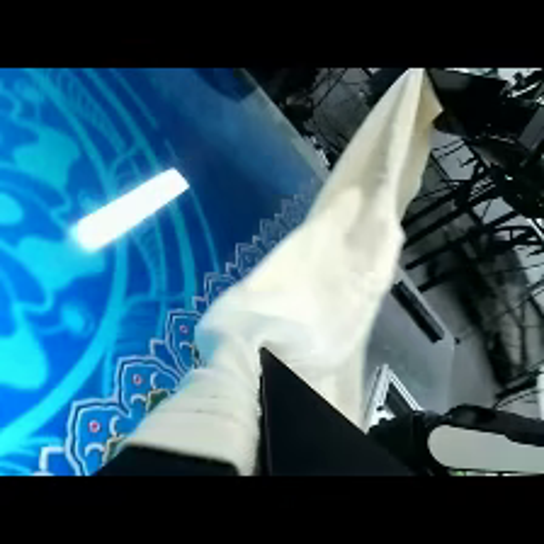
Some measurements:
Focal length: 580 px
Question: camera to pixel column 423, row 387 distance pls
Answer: 104.0 cm.

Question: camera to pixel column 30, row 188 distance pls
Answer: 60.7 cm.

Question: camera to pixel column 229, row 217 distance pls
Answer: 84.7 cm.

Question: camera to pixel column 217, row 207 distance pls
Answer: 83.7 cm.

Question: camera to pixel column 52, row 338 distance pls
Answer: 53.7 cm.

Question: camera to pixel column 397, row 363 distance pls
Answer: 101.3 cm.

